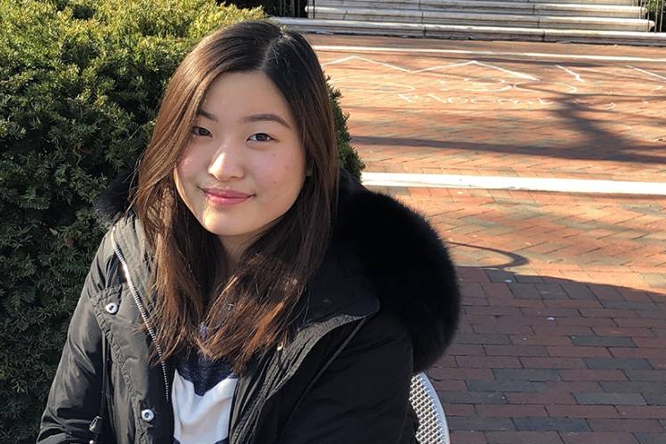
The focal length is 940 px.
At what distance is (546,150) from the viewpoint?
8008 mm

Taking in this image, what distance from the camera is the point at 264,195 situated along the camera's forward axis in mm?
1892

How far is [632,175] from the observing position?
7307mm

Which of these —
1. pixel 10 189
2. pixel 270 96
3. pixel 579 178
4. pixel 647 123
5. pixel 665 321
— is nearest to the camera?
pixel 270 96

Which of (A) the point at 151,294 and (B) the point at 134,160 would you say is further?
(B) the point at 134,160

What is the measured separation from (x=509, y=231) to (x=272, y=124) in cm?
435

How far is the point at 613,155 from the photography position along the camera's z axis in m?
7.93

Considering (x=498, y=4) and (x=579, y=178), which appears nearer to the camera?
(x=579, y=178)

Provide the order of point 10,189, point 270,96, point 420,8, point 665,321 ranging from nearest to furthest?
point 270,96, point 10,189, point 665,321, point 420,8

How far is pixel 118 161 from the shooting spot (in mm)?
2832

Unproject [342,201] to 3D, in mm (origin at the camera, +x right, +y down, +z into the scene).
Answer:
(21, -44, 2020)

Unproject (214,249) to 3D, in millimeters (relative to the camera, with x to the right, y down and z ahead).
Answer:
(-268, 63, 2125)

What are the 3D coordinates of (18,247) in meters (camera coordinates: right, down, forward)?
(-0.93, 0.07, 2.77)

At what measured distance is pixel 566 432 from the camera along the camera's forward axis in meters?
3.71

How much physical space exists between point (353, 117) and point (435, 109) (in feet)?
3.40

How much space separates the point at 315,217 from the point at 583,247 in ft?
13.6

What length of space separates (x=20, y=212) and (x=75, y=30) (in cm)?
66

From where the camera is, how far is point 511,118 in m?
9.18

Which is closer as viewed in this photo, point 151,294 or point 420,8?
point 151,294

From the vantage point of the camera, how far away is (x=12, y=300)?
280cm

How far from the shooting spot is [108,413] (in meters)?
2.02

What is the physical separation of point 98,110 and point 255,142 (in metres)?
1.11

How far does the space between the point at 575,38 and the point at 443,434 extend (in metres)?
13.6
